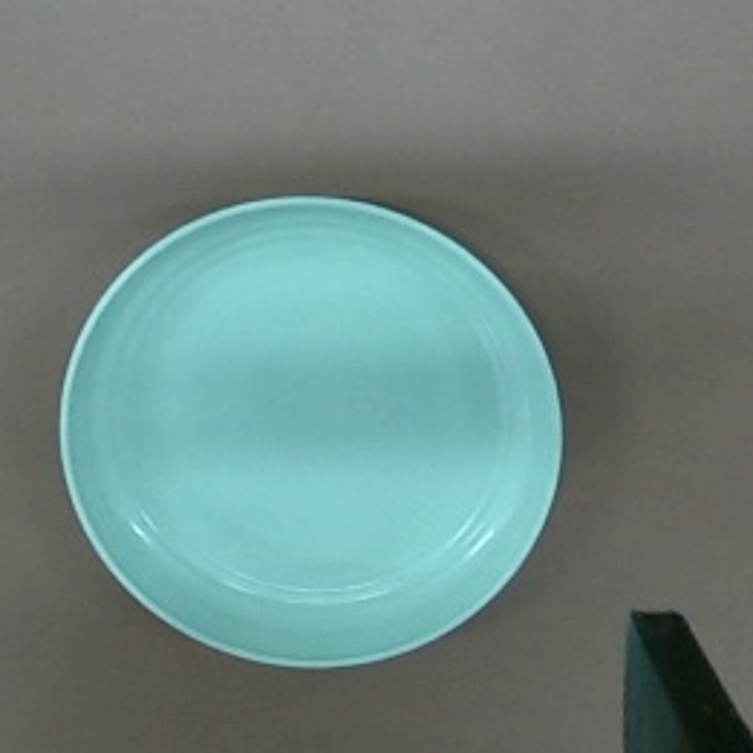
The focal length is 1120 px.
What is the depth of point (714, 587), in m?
0.478
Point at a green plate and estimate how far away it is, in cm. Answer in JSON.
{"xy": [313, 405], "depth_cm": 46.2}
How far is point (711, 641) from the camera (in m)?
0.483
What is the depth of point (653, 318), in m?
0.456
